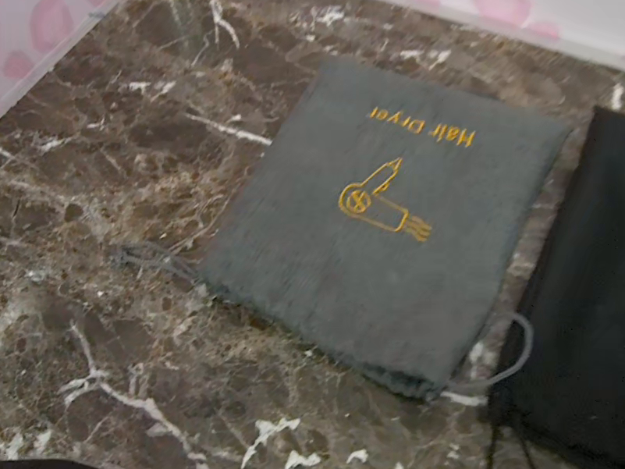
how wide the grey pouch is? No need to be exact. -> approximately 20 centimetres
Find the distance between the grey pouch and the camera. No need to be exact. -> approximately 39 centimetres
